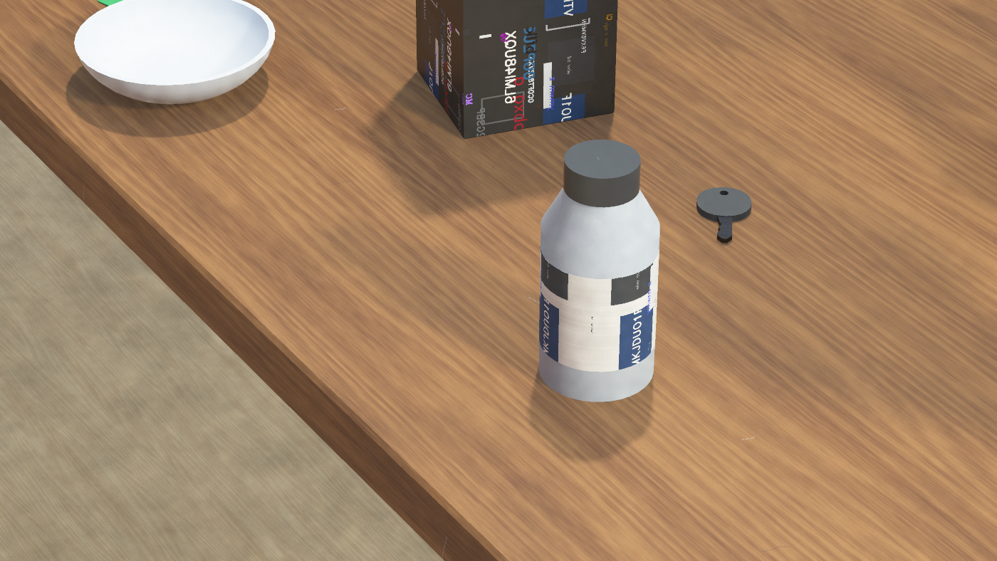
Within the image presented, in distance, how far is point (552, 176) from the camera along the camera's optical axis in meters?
1.179

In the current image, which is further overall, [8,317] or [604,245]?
[8,317]

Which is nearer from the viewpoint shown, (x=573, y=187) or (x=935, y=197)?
(x=573, y=187)

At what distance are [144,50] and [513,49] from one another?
0.655 feet

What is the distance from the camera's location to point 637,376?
1.032 m

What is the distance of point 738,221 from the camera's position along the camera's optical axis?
1146 mm

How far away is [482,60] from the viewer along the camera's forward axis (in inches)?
46.69

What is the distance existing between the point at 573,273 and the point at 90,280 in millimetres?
1394

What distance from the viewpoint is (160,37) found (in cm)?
127.6

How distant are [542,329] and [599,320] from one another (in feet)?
0.105

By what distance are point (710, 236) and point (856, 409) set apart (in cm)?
13.9

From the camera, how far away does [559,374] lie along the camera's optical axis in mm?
1031

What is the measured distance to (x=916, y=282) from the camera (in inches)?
43.51

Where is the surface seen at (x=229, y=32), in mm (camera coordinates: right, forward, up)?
(-134, 1273, 124)

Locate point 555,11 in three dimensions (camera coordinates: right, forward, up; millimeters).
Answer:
(26, 1185, 125)

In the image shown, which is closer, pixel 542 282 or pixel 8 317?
pixel 542 282

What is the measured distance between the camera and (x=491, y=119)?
3.953 feet
